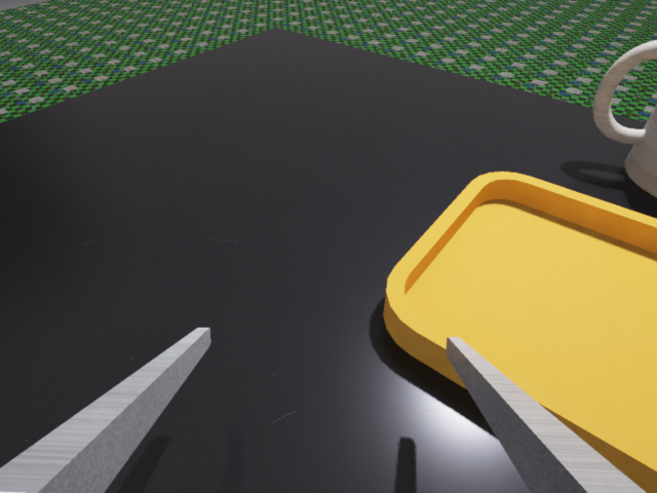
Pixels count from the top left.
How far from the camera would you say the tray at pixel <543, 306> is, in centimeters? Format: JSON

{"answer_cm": 19.5}

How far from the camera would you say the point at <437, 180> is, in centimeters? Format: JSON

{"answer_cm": 27.7}

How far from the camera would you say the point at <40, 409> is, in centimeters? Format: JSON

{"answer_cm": 16.5}

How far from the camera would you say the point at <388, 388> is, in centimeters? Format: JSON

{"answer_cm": 16.9}

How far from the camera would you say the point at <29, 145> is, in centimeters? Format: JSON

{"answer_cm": 31.9}

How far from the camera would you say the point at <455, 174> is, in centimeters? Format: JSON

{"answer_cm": 28.2}

